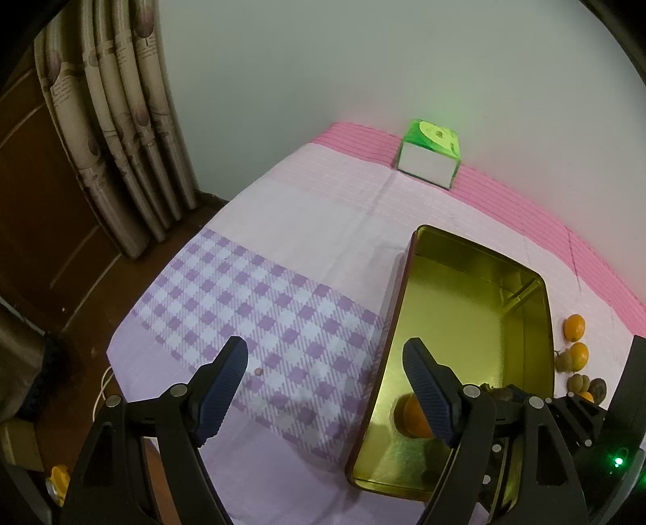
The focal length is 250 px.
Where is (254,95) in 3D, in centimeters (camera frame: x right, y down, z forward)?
(-17.8, -45.8, 50.3)

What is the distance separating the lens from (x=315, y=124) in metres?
0.510

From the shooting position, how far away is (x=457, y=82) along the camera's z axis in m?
0.292

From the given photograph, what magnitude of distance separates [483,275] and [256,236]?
26.7 cm

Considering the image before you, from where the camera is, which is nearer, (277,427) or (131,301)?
(277,427)

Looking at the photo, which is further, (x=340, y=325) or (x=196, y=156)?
(x=196, y=156)

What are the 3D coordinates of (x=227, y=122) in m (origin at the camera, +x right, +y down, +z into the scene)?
(-0.292, -0.457, 0.612)

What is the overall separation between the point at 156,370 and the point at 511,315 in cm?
38.1

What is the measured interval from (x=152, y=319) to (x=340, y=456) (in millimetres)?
217

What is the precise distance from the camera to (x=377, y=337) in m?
0.213

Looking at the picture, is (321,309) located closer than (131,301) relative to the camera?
Yes

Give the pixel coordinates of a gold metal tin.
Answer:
[537,319]

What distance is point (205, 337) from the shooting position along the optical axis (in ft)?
0.672

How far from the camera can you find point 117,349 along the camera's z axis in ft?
0.604

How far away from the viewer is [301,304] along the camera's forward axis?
0.227 meters

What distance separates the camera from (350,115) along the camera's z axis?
1.494ft

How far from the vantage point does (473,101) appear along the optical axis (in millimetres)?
304

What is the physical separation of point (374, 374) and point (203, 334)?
0.515 ft
